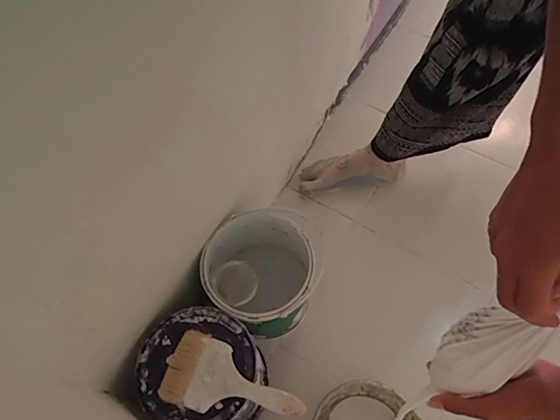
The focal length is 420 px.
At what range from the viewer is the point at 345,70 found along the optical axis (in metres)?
0.992

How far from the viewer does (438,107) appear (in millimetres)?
766

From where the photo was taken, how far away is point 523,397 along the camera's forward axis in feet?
1.402

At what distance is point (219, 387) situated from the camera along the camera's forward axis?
582 mm

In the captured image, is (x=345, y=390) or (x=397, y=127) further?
(x=397, y=127)

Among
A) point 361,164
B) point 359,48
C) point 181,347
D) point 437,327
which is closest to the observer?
point 181,347

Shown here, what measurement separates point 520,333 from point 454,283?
48.5cm

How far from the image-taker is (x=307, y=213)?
2.980ft

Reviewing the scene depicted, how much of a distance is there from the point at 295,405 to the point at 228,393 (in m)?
0.093

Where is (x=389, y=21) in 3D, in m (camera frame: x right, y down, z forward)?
(0.294, -0.505, 1.140)

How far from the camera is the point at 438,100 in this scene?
75.6cm

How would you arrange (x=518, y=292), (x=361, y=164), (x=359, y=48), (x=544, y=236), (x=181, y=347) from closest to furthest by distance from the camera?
1. (x=544, y=236)
2. (x=518, y=292)
3. (x=181, y=347)
4. (x=361, y=164)
5. (x=359, y=48)

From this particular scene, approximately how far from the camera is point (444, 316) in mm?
815

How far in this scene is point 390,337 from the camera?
2.650 feet

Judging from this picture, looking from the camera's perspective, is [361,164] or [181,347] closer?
[181,347]

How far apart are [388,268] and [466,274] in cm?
15.1

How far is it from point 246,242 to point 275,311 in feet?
0.635

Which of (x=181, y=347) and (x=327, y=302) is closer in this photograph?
(x=181, y=347)

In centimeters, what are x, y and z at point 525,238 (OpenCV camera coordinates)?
(16.5, 1.9, 28.6)

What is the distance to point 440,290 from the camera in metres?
0.842

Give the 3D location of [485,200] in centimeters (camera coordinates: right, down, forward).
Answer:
(42.8, -2.0, 88.5)

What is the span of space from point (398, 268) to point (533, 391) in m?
0.452

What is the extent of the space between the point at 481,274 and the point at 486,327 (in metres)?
0.461
